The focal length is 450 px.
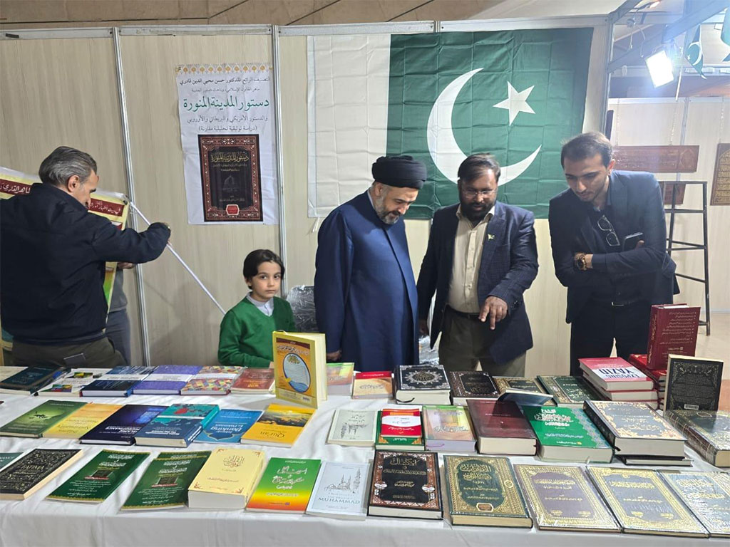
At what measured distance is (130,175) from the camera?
3086 mm

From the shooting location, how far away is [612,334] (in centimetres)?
225

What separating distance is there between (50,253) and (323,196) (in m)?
1.66

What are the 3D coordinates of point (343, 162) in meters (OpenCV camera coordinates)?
(-0.14, -0.76, 3.02)

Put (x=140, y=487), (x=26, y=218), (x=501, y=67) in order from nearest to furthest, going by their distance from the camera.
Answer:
(x=140, y=487) → (x=26, y=218) → (x=501, y=67)

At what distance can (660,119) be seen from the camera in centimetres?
240

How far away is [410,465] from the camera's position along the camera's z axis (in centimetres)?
110

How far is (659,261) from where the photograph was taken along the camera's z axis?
2.14m

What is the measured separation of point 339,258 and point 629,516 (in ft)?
4.46

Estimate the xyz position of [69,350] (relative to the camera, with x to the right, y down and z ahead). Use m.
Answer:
(-1.28, 0.34, 1.93)

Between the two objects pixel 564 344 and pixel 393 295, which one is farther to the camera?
pixel 564 344

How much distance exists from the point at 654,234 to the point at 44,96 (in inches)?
151

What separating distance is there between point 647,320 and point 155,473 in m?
2.21

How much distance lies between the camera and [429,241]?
225cm

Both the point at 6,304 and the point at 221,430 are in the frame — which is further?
the point at 6,304

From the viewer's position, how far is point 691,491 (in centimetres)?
100

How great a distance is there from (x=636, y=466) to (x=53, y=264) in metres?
2.13

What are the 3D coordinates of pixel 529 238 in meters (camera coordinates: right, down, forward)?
(0.78, -0.16, 2.12)

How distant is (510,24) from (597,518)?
2825 millimetres

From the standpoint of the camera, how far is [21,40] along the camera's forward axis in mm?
2982

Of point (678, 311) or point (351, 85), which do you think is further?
point (351, 85)

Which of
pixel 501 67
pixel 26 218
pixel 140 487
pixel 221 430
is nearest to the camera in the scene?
pixel 140 487

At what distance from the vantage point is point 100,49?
2.97 m
